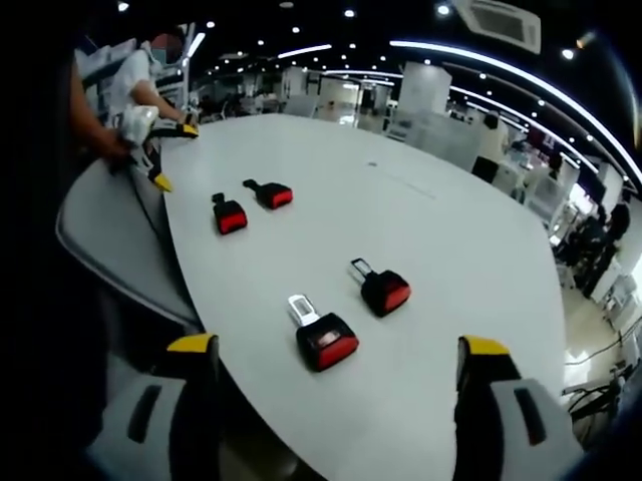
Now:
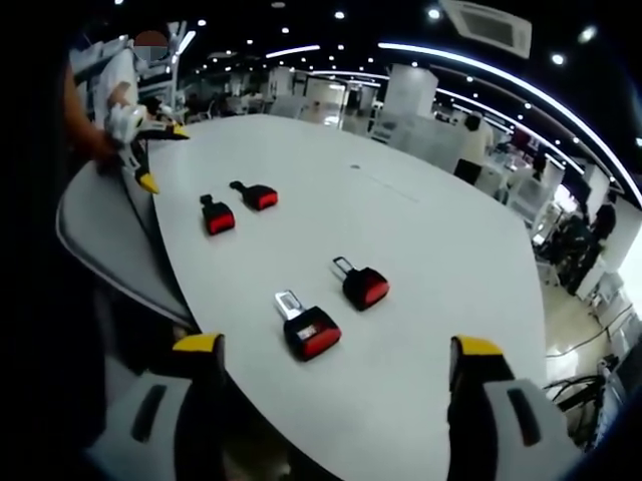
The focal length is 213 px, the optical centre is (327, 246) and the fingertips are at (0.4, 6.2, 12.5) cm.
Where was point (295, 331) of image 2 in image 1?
[308, 339]
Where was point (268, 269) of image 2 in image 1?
[281, 271]
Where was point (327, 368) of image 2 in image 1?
[343, 378]
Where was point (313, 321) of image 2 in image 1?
[328, 328]
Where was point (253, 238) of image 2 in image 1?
[266, 238]
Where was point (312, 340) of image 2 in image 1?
[327, 349]
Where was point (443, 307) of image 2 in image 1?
[464, 312]
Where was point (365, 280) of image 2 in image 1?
[385, 283]
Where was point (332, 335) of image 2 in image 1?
[349, 344]
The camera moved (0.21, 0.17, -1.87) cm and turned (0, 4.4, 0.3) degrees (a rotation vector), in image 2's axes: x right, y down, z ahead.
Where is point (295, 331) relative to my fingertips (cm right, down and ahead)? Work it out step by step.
Same point in image 1: (308, 339)
Lens distortion: small
With the camera's turn undone = (308, 339) rotated by (0, -4.4, -0.3) degrees = (292, 340)
Disparity in y = 340 - 331 = 9 px, too small to triangulate
Depth ≈ 20.2 cm
Right of the camera ≈ -3.3 cm
Down from the camera ≈ 8.6 cm
Offset = (right, down, depth) - fingertips = (-3.3, 8.6, 20.2) - (0.4, 6.2, 12.5) = (-3.7, 2.4, 7.7) cm
Between the fingers? no
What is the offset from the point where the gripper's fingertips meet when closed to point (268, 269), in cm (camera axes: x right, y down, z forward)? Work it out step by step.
Same point in image 1: (281, 271)
Lens distortion: small
With the camera's turn undone = (281, 271) rotated by (0, -4.4, -0.3) degrees = (264, 272)
Disparity in x = 264 - 268 = -4 px, too small to triangulate
Depth ≈ 29.1 cm
Right of the camera ≈ -8.4 cm
Down from the camera ≈ 3.2 cm
Offset = (right, down, depth) - fingertips = (-8.4, 3.2, 29.1) - (0.4, 6.2, 12.5) = (-8.8, -3.0, 16.6) cm
Between the fingers? no
